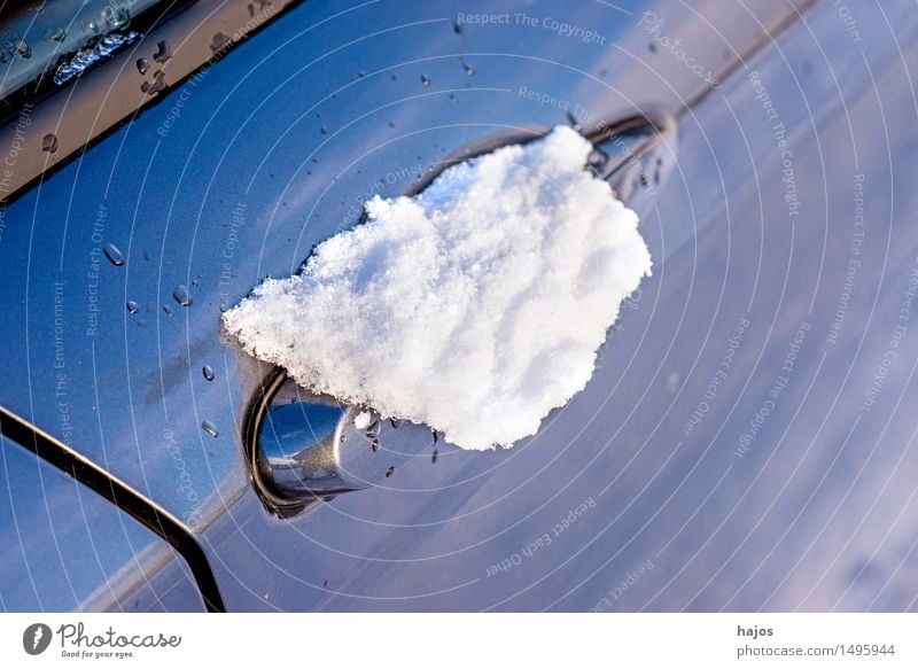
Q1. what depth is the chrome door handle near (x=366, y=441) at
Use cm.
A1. About 39.2cm.

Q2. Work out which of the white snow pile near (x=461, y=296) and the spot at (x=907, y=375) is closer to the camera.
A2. The white snow pile near (x=461, y=296).

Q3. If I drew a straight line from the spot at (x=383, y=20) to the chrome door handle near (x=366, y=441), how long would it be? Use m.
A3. About 0.175m.

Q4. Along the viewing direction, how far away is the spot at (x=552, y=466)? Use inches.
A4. About 16.2in.

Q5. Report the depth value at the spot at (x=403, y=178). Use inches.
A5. About 15.8in.

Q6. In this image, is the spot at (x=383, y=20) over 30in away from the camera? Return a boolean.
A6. False

